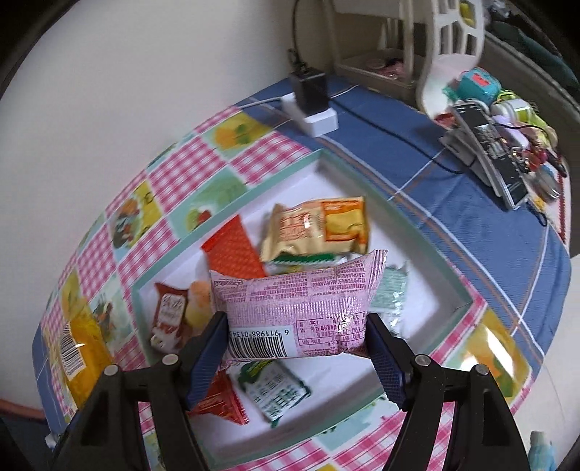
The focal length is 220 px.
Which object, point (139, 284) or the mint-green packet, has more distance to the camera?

Between point (139, 284) and the mint-green packet, the object deeper in the scene is point (139, 284).

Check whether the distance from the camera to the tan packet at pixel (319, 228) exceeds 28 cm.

no

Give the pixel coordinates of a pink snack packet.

(297, 312)

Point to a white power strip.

(317, 119)

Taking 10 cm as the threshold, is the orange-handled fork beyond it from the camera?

I don't see an orange-handled fork.

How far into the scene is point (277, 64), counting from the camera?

The camera sees point (277, 64) at a depth of 35.9 cm.

